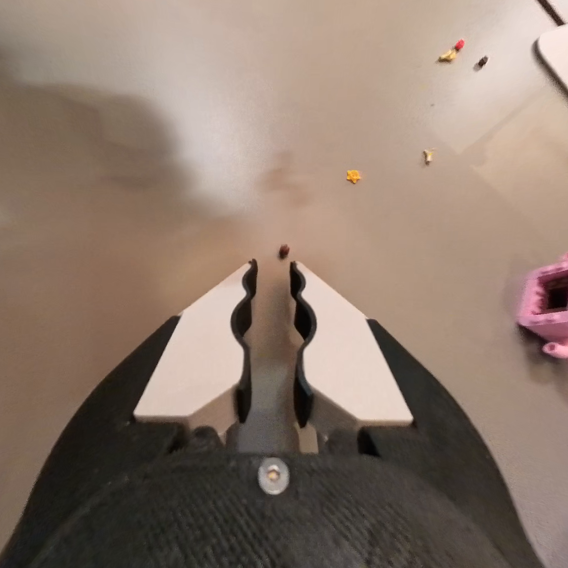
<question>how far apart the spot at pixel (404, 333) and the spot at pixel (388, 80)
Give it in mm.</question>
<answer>Estimated: 209 millimeters.</answer>
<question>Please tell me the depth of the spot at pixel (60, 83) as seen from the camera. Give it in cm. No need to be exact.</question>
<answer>Depth: 17 centimeters.</answer>
